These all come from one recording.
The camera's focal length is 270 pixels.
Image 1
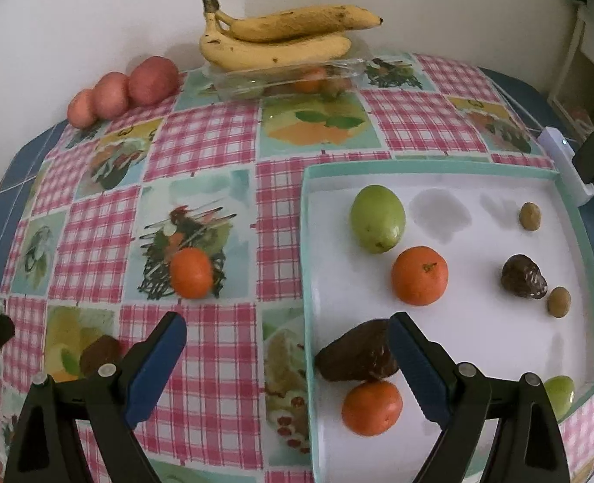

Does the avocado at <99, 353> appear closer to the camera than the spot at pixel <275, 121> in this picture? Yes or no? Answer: yes
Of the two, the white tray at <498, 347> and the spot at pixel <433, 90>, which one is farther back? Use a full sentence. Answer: Seen from the camera, of the white tray at <498, 347> and the spot at pixel <433, 90> the further one is the spot at pixel <433, 90>.
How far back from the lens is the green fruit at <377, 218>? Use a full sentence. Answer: From where the picture was taken, the green fruit at <377, 218> is about 16.0cm away.
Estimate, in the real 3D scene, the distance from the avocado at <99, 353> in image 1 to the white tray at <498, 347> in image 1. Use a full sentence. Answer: The direct distance between the avocado at <99, 353> in image 1 and the white tray at <498, 347> in image 1 works out to 29.8cm.
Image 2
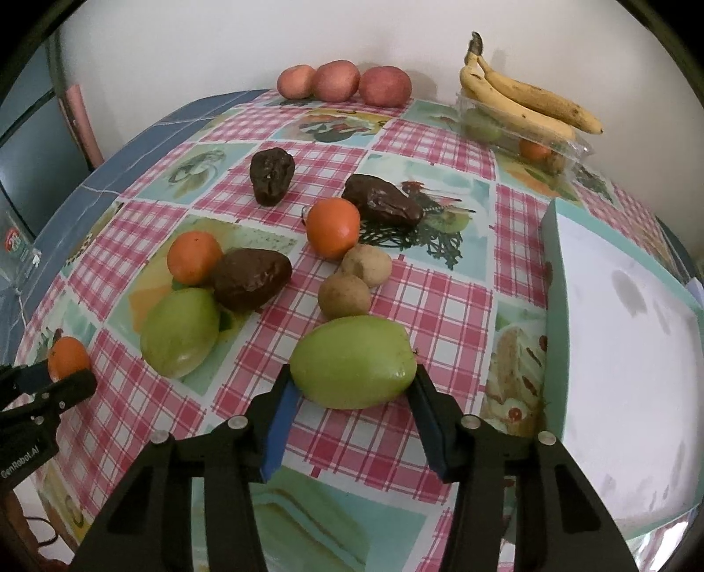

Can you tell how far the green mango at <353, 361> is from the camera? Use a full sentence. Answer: In camera coordinates, the green mango at <353, 361> has a depth of 9.5cm.
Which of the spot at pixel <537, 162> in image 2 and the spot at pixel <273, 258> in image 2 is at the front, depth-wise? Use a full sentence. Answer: Between the spot at pixel <537, 162> in image 2 and the spot at pixel <273, 258> in image 2, the one more in the foreground is the spot at pixel <273, 258> in image 2.
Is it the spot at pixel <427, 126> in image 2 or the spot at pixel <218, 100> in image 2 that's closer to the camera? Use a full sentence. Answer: Of the spot at pixel <218, 100> in image 2 and the spot at pixel <427, 126> in image 2, the one nearer the lens is the spot at pixel <427, 126> in image 2.
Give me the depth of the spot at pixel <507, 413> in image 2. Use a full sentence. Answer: The spot at pixel <507, 413> in image 2 lies at roughly 11.2cm from the camera.
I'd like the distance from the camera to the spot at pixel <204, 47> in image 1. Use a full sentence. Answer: The image puts the spot at pixel <204, 47> in image 1 at a depth of 21.3cm.
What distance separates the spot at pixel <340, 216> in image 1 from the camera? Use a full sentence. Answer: Relative to the camera, the spot at pixel <340, 216> in image 1 sits at a depth of 19.9cm.
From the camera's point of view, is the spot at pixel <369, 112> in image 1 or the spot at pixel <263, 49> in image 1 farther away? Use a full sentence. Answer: Seen from the camera, of the spot at pixel <263, 49> in image 1 and the spot at pixel <369, 112> in image 1 the further one is the spot at pixel <369, 112> in image 1.
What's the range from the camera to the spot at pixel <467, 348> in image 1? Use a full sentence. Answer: The distance from the camera to the spot at pixel <467, 348> in image 1 is 14.9cm.
